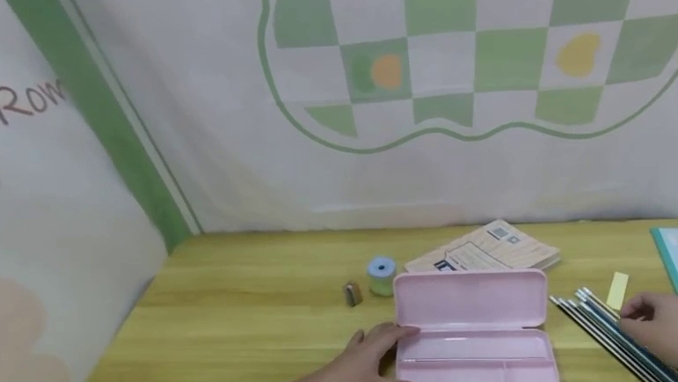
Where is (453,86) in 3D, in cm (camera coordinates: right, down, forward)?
(15.3, -15.4, 55.9)

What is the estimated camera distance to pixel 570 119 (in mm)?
563

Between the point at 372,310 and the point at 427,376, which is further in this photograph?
the point at 372,310

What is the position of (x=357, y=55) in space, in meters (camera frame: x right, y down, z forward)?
(0.025, -0.188, 0.552)

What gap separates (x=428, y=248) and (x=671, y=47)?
466 mm

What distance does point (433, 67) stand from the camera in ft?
1.787

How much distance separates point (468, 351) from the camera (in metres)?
0.516

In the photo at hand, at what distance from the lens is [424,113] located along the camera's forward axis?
59.4cm

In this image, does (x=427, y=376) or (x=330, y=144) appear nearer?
(x=427, y=376)

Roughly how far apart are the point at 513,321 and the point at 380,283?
0.713 feet

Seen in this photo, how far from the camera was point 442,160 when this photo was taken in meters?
0.656

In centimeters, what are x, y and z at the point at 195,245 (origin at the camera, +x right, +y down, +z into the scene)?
(-26.7, 11.6, 83.2)

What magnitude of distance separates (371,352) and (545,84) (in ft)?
1.449

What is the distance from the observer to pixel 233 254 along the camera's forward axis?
31.17 inches

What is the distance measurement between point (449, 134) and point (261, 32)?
29.0 cm

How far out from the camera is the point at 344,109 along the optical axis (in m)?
0.608

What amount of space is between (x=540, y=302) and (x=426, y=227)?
289 mm

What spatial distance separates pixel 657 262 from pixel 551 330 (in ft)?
0.731

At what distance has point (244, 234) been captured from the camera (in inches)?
33.21

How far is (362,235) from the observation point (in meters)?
0.793
